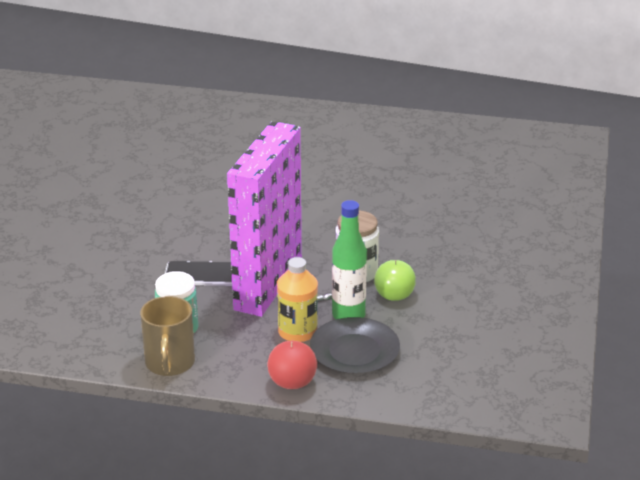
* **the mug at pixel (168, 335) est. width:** 8 cm
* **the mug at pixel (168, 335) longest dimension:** 13 cm
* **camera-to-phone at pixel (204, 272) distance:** 254 cm
